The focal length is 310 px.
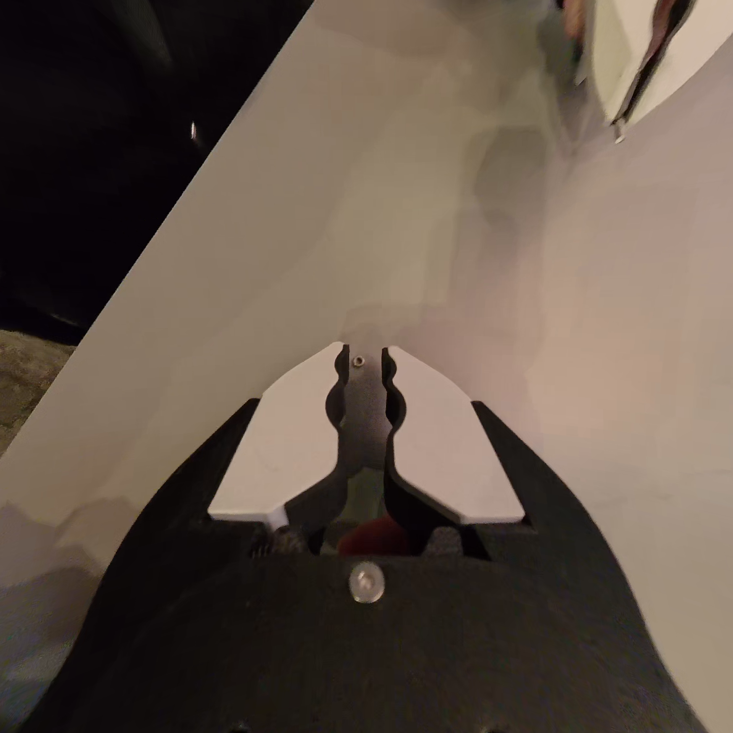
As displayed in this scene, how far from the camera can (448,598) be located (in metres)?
0.048

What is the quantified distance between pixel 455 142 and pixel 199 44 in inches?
6.20

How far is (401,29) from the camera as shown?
0.704ft

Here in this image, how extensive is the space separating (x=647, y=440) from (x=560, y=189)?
14.9 centimetres

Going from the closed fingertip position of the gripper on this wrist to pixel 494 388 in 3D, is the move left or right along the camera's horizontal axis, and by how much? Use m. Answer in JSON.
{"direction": "right", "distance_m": 0.064}

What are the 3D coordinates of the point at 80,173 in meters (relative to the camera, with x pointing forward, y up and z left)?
(0.175, 0.110, 0.162)

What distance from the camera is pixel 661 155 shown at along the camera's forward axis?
0.634ft

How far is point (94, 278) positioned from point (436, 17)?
0.325 meters

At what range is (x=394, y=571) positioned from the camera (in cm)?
5.2

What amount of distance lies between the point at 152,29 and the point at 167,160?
5.8cm

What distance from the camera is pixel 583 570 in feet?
0.183

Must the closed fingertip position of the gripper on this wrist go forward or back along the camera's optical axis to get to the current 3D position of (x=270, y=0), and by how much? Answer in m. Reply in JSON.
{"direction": "forward", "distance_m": 0.056}

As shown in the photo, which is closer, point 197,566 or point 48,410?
point 197,566

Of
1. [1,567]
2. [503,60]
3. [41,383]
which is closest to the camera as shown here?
[1,567]

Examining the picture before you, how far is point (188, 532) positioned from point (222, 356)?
0.363 ft

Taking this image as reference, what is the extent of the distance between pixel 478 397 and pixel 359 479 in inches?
2.81

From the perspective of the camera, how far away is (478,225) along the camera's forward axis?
0.179 m

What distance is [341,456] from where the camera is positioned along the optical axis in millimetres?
77

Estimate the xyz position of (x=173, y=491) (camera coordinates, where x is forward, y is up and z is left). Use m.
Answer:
(0.068, -0.028, 0.043)

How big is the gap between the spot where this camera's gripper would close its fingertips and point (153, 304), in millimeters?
117

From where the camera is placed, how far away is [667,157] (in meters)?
0.193

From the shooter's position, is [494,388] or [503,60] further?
[503,60]

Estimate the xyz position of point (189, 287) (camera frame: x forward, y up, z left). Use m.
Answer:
(0.165, 0.042, 0.095)

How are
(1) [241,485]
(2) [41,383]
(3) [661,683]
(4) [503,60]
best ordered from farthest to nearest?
(2) [41,383] → (4) [503,60] → (1) [241,485] → (3) [661,683]

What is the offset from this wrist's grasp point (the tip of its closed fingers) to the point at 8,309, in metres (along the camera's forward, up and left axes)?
(0.163, 0.049, 0.359)

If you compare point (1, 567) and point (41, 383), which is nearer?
point (1, 567)

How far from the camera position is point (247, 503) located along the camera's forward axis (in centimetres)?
6.6
